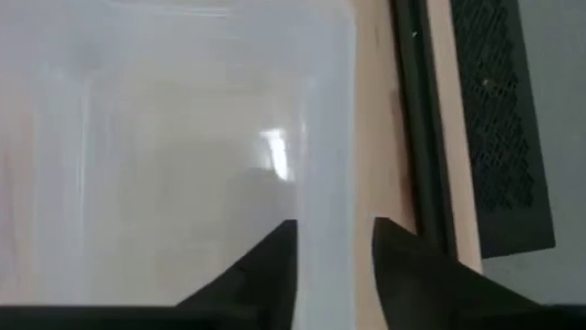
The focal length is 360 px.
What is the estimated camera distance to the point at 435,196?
0.26 m

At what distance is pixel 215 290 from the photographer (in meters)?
0.06

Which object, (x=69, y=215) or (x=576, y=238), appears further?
(x=576, y=238)

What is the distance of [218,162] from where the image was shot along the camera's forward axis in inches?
10.07

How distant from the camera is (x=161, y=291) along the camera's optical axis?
0.25 metres

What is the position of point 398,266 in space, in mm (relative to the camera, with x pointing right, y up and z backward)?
(25, -25, -86)

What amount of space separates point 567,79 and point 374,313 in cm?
128.2

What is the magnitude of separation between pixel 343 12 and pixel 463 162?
0.475 feet

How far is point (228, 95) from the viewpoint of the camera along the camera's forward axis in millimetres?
260

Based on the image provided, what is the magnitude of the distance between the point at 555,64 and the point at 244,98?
4.219 ft

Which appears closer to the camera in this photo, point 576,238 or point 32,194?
point 32,194

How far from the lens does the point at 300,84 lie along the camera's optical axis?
0.27m

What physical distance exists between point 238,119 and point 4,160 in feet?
0.52

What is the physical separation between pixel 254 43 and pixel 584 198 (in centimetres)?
132.2

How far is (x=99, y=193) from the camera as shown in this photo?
246 millimetres

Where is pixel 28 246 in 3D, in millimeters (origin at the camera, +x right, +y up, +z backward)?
(-178, -55, -239)

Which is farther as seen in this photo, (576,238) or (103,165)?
(576,238)

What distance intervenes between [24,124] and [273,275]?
10.03 inches

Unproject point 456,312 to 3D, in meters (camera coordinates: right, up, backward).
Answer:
(0.028, -0.025, -0.060)

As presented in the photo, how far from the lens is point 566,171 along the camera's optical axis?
1.13 m

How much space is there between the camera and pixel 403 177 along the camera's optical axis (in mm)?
270
